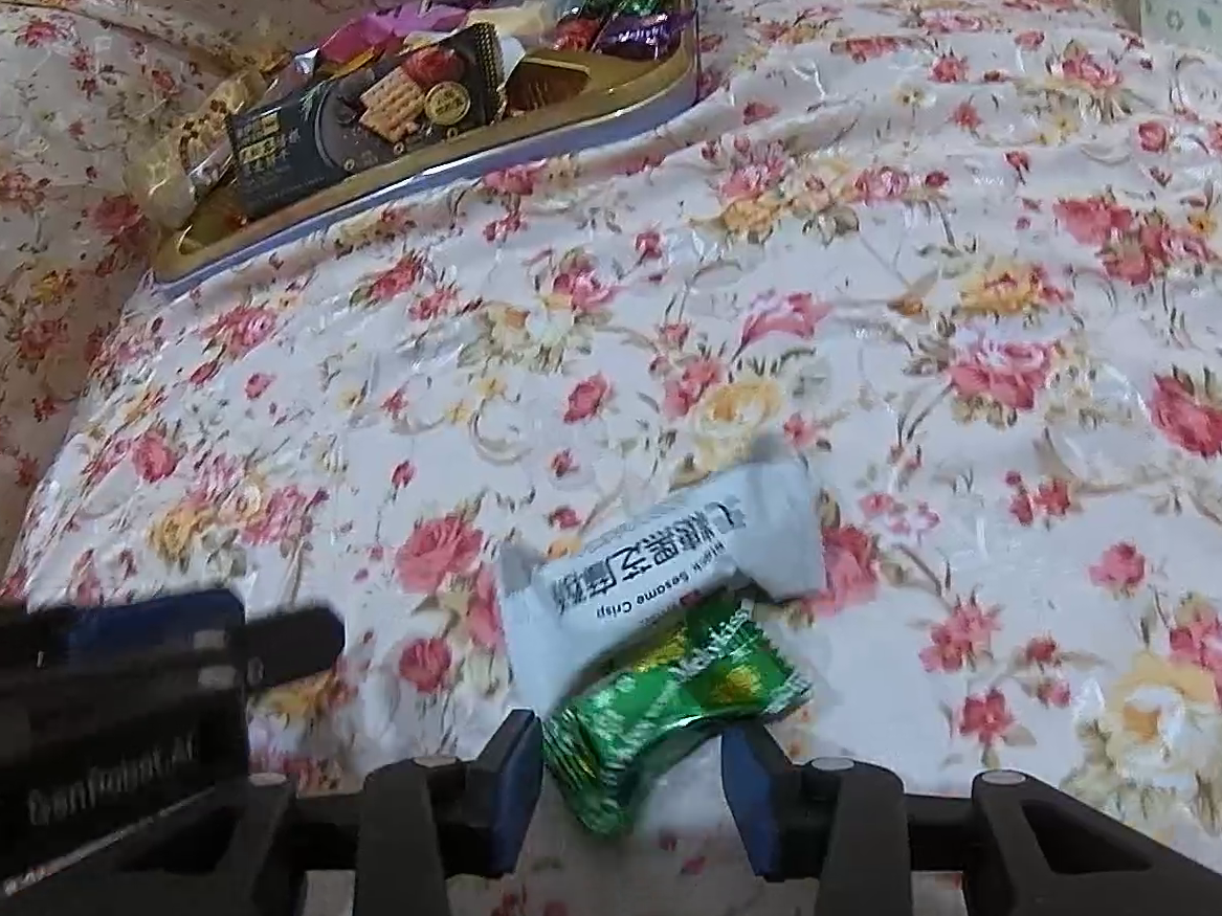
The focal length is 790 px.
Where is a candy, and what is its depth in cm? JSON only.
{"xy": [681, 700], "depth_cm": 15.6}
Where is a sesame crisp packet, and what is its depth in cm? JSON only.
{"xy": [670, 564], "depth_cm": 17.5}
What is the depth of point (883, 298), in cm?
21.7
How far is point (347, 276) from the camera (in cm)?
31.5
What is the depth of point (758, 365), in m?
0.22
